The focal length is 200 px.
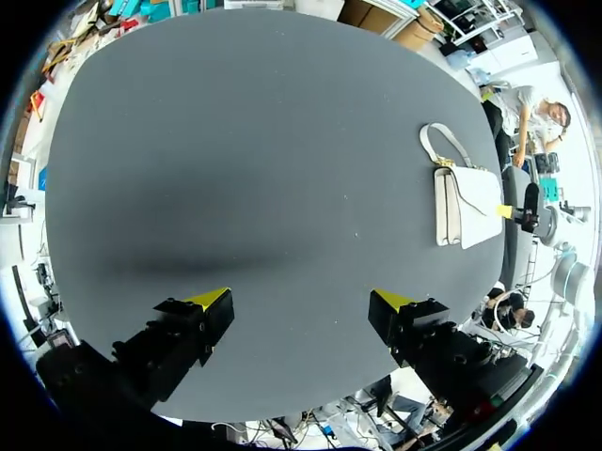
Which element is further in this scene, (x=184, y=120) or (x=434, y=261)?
(x=434, y=261)

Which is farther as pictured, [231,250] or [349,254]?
[349,254]

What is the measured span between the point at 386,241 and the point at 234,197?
0.650ft

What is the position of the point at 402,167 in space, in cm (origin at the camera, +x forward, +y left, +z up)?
(25.9, -15.0, 8.2)

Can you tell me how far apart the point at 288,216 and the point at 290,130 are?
0.328ft

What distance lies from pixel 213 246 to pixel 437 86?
562 millimetres

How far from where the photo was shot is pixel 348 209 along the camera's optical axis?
23.4 centimetres

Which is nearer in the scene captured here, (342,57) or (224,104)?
(224,104)

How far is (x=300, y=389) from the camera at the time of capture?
225mm

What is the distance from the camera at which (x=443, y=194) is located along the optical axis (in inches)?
10.67

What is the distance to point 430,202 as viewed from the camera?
0.278m

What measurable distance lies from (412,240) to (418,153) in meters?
0.141

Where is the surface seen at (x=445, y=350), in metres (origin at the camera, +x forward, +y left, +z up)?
(0.045, -0.051, -0.045)

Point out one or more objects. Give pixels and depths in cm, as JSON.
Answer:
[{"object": "bag", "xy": [466, 207], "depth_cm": 24.6}]

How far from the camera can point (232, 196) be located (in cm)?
19.7

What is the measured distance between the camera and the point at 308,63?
0.215 metres

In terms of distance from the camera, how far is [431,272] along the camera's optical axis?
0.285m

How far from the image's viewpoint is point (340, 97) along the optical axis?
230 millimetres
